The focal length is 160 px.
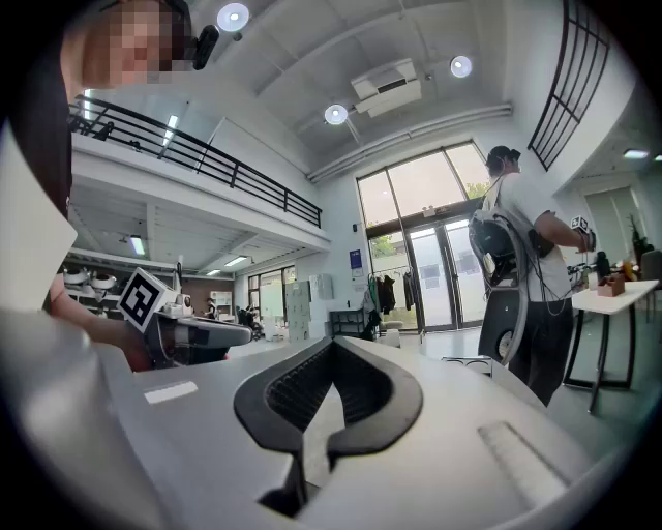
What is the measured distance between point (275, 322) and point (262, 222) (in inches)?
160.07

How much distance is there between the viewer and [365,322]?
3294mm

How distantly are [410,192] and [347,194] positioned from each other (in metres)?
1.671

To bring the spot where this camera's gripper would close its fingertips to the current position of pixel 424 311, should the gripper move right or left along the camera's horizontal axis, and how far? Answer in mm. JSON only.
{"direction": "right", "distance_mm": 1992}

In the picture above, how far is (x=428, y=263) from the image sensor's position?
3131 mm

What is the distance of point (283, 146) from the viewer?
355.5 cm

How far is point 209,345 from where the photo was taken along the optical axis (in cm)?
15.7

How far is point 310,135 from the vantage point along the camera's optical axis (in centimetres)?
382.9

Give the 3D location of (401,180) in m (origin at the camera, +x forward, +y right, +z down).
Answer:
(3.644, 1.788, -2.129)

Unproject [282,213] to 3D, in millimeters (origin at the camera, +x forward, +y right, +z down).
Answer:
(2864, -976, -927)

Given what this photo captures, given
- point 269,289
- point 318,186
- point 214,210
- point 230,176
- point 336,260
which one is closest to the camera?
point 214,210

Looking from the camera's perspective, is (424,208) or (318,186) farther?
(318,186)

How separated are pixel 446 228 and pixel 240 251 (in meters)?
5.291

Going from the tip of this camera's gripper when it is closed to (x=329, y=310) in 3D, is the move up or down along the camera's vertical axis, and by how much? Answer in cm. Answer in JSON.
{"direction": "down", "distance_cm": 111.5}

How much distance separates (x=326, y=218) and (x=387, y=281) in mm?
2447

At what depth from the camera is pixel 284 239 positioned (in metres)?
3.097

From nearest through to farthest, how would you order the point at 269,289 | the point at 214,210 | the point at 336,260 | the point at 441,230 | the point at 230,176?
the point at 214,210
the point at 230,176
the point at 441,230
the point at 336,260
the point at 269,289

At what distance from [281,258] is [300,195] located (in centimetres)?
217.0

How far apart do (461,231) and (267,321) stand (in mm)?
6222

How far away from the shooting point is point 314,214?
430.5 centimetres

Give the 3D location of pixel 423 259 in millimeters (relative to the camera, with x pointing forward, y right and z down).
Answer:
(3202, 2001, -56)

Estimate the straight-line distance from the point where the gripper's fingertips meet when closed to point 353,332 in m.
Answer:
3.619

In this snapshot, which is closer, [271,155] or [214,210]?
[214,210]

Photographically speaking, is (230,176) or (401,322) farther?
(401,322)

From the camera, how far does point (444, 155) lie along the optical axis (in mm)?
3039

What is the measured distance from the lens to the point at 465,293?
2620mm

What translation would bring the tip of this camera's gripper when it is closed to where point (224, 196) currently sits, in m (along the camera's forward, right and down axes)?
(1.797, -1.567, -1.005)
